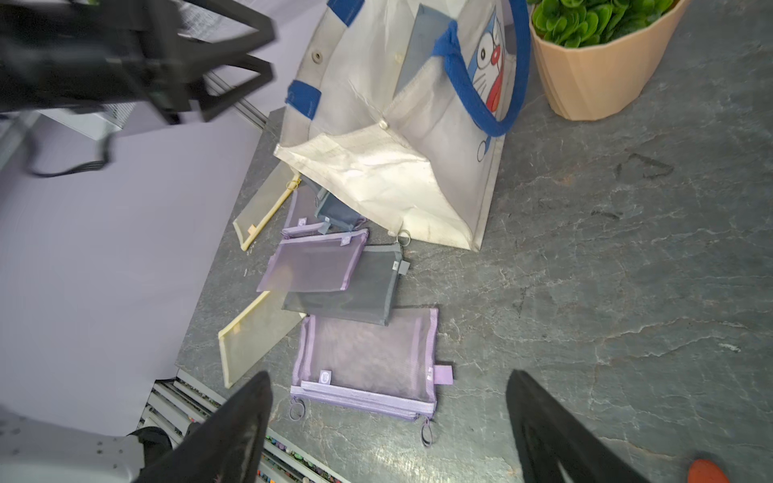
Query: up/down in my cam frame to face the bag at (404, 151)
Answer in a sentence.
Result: Shift up, then it points at the bag at (404, 151).
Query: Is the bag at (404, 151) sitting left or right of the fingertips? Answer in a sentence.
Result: Pretty sure it's right.
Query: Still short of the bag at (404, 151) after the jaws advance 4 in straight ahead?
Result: Yes
